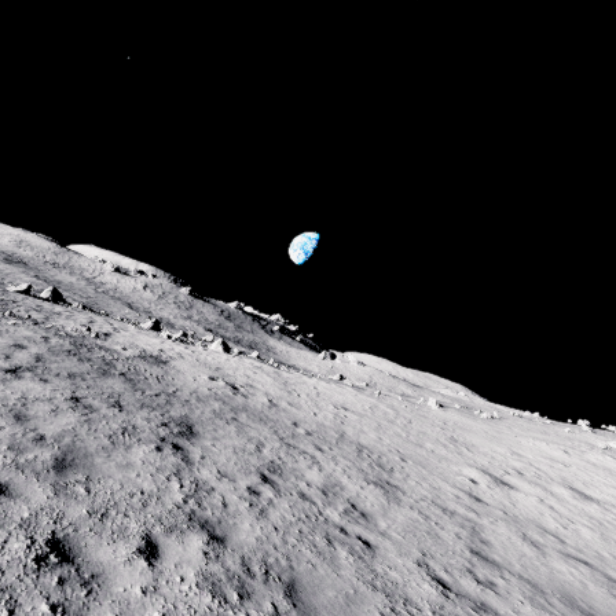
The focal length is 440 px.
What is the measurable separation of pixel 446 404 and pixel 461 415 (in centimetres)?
393

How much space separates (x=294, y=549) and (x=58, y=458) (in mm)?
3926

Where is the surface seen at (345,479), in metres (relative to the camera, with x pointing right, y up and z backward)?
(0.85, -4.24, -11.07)

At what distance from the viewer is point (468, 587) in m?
7.54

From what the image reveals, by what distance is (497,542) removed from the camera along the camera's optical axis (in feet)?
33.3

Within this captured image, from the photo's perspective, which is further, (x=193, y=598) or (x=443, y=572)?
(x=443, y=572)

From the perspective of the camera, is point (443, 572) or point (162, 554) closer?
point (162, 554)

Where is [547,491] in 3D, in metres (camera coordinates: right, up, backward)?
(7.77, -6.09, -15.59)

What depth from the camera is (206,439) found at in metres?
10.4

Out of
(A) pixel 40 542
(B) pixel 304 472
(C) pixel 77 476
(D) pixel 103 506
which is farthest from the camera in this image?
(B) pixel 304 472

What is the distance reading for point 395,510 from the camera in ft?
32.8

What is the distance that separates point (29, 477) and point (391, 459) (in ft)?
36.2

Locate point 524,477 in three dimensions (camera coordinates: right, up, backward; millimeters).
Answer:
(7476, -6015, -16551)

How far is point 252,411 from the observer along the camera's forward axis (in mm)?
15110

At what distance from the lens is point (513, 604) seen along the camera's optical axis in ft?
24.7

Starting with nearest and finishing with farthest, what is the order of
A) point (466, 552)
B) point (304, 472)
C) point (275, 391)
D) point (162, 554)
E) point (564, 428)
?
1. point (162, 554)
2. point (466, 552)
3. point (304, 472)
4. point (275, 391)
5. point (564, 428)

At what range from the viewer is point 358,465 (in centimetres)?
1268

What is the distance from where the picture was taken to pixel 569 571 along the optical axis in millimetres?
9834

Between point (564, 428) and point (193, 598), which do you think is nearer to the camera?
point (193, 598)

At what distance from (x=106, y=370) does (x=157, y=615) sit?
11.0 metres

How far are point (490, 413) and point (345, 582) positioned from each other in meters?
25.8

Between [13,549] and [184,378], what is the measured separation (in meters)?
13.0

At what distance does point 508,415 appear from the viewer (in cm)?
2960
